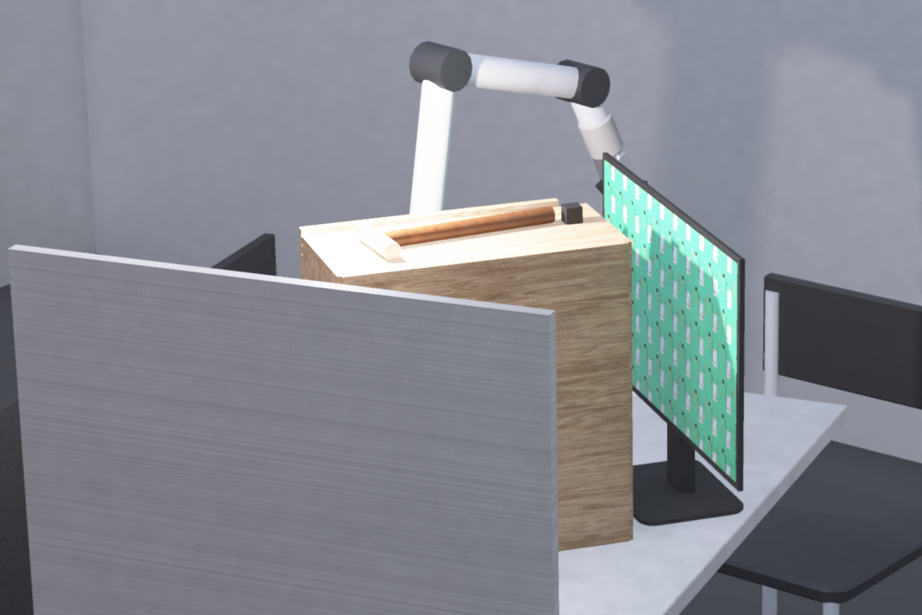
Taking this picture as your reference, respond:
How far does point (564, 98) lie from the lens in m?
5.322

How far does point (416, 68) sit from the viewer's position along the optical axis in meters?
5.072

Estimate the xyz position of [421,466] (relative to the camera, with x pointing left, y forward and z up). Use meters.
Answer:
(0.051, 4.079, -0.202)

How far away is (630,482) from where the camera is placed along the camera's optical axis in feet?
15.500

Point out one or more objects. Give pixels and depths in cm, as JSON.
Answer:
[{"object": "block", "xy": [572, 213], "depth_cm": 468.0}]

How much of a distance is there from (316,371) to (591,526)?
76.9cm

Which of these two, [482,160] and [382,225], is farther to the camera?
[482,160]

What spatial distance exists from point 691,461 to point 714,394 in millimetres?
239

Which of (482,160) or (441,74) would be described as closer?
(441,74)

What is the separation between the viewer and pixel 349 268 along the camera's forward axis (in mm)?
4517

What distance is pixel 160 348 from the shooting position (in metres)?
4.184

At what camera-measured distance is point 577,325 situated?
15.139 feet

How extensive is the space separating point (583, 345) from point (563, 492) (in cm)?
22.8

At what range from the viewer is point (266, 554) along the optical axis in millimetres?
4219

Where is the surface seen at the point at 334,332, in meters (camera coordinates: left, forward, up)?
(0.160, 4.069, -0.032)

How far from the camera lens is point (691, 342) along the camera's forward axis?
15.522 ft

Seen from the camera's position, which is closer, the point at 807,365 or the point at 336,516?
the point at 336,516

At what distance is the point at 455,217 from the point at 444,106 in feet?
1.057
